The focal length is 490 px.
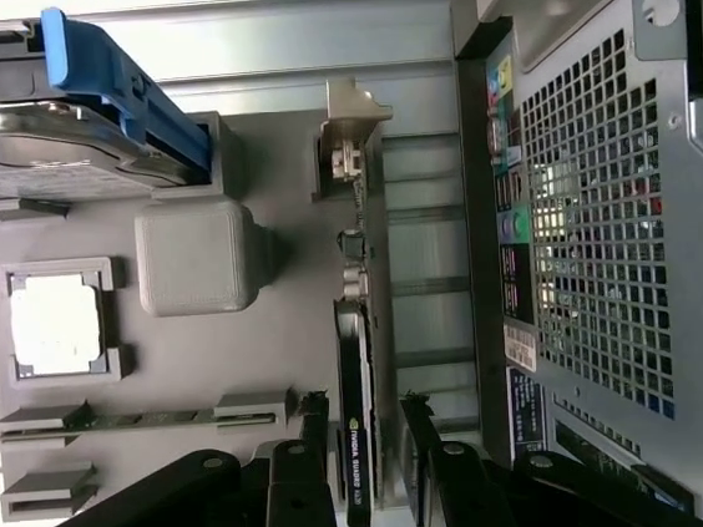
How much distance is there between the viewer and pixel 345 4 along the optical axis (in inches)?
10.45

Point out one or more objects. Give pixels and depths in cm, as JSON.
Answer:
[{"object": "gpu", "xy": [354, 324], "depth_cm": 19.0}]

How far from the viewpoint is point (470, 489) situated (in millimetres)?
88

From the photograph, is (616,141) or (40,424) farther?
(40,424)

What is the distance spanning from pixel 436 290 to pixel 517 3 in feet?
0.47

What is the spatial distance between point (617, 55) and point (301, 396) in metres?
0.21

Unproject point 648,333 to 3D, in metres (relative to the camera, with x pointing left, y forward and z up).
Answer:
(-0.086, 0.144, -0.020)

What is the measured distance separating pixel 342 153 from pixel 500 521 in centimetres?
14.4

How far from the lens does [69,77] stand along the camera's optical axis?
102mm

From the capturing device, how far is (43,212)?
23.6 centimetres

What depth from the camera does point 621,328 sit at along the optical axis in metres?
0.16

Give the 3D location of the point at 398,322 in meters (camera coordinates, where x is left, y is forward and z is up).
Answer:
(-0.026, 0.273, -0.032)

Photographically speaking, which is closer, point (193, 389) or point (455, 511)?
point (455, 511)

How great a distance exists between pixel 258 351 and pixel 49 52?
186mm

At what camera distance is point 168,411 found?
0.26m

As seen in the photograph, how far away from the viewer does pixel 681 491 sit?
0.13 metres

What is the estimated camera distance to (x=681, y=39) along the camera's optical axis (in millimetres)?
119

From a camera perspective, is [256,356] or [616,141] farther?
[256,356]
